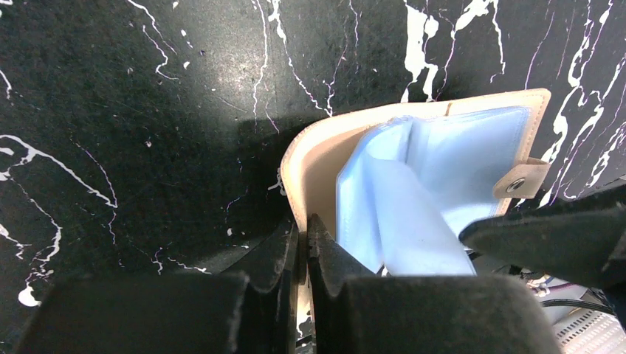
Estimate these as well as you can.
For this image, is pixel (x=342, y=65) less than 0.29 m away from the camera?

Yep.

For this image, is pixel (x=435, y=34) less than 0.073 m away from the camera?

Nope.

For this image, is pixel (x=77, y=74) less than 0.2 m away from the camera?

Yep.

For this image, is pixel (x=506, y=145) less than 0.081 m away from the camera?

Nope.

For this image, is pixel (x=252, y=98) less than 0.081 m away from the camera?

Nope.

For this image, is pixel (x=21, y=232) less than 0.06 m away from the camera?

Nope.

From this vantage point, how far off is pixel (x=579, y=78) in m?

About 0.207 m.

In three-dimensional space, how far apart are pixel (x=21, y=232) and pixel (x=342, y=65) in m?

About 0.126 m.

